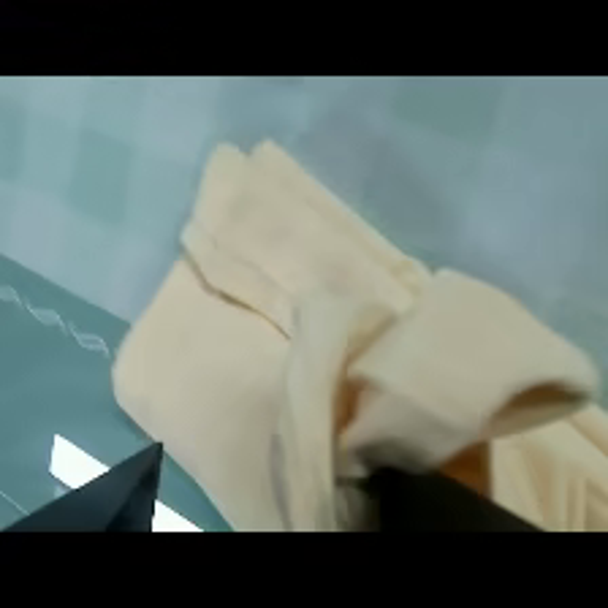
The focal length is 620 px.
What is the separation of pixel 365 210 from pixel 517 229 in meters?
0.061

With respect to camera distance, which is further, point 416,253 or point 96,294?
point 96,294

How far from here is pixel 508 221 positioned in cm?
23.0

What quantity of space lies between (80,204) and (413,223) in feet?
0.625

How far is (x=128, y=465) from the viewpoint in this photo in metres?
0.173

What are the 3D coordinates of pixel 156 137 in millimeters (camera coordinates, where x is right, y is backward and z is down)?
(-54, -312, -101)

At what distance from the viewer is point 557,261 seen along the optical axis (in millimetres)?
222

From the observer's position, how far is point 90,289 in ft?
1.141

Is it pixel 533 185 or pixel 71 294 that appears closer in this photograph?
pixel 533 185

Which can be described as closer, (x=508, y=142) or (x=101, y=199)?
(x=508, y=142)

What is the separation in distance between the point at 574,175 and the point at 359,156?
0.082m

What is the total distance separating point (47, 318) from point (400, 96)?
0.236 m

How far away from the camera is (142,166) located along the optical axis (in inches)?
12.55

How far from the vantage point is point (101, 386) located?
1.154ft

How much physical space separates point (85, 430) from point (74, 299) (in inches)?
2.99

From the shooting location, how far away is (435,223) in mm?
244

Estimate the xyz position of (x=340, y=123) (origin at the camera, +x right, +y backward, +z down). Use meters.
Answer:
(0.032, -0.261, -0.090)

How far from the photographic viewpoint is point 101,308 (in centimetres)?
34.5

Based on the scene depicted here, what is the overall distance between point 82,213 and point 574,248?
24.7 cm

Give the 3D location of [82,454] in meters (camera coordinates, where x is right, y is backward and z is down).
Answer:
(-0.106, -0.366, 0.069)

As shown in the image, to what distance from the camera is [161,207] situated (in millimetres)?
316
